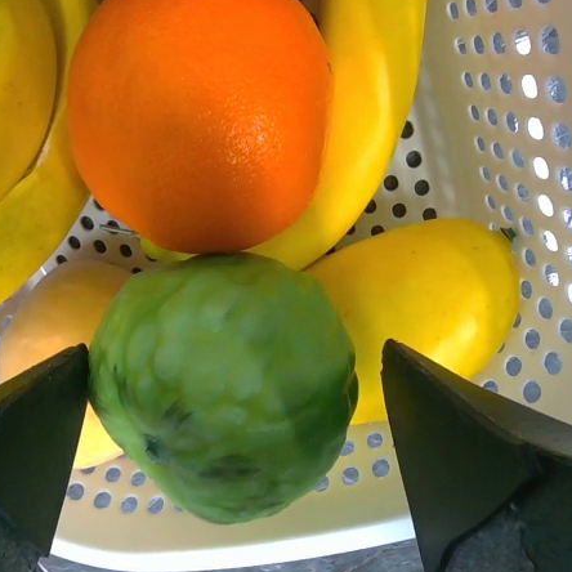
- In the real world, how wide is the green knobbly fruit seen at (223, 378)? Roughly is fine. Tell me briefly.
- Probably around 7 cm.
- Distance, the white perforated basket seen at (523, 133) to the green knobbly fruit seen at (223, 378)? Roughly is fine. Tell me briefly.
- Roughly 11 cm.
- Which of the two, the green knobbly fruit seen at (223, 378) or the white perforated basket seen at (523, 133), is further from the camera? Tell me briefly.
- The farther one is the white perforated basket.
